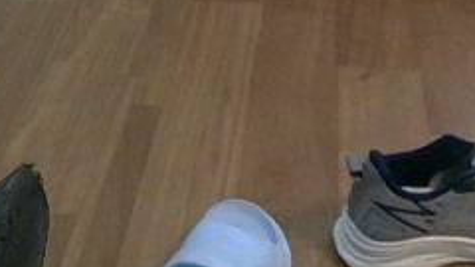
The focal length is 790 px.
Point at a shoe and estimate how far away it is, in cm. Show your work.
Location: (456, 198)
Opposite edges: (462, 140), (472, 262)
Size in the image = √((472 - 462)² + (262 - 140)²) = 122 px
Real size ≈ 11.3 cm
Distance = focal length · real size / size in the image = 790 · 11.3 / 122 = 73.2 cm
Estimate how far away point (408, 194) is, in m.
0.710
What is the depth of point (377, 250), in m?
0.724
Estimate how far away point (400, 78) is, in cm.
98.0
